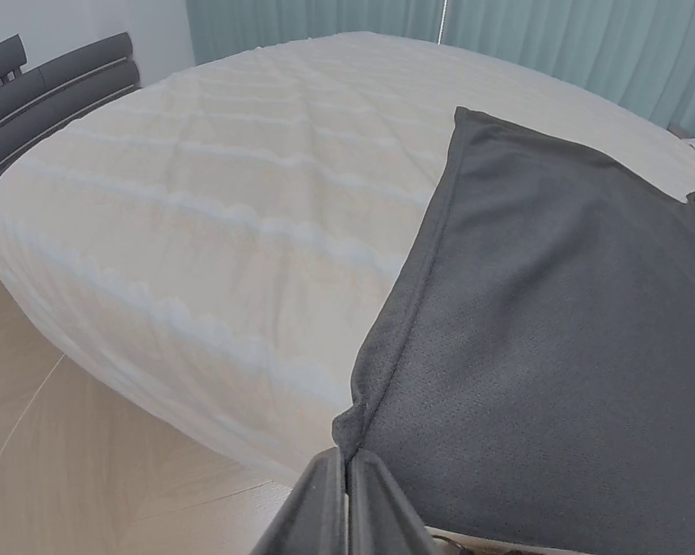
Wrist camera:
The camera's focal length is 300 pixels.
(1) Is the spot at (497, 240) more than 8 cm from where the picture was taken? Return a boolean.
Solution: true
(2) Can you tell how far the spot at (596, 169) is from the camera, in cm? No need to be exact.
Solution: The spot at (596, 169) appears at a camera distance of 25 cm.
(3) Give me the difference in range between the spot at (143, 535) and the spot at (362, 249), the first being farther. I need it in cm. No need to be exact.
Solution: Relative to the camera, the spot at (143, 535) is deeper than the spot at (362, 249) by 16 cm.
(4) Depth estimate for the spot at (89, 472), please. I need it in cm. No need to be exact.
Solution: The spot at (89, 472) is at a depth of 39 cm.
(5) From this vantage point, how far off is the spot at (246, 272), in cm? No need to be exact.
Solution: The spot at (246, 272) is at a depth of 16 cm.
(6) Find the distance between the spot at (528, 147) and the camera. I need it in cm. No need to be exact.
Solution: The distance between the lens and the spot at (528, 147) is 26 cm.
